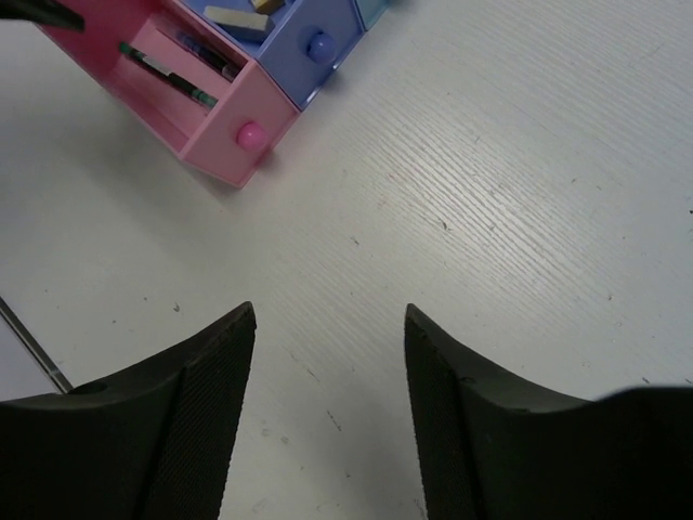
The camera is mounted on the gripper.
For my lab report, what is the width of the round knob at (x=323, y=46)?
1.8 cm
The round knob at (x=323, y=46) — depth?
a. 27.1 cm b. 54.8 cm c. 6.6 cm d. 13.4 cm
a.
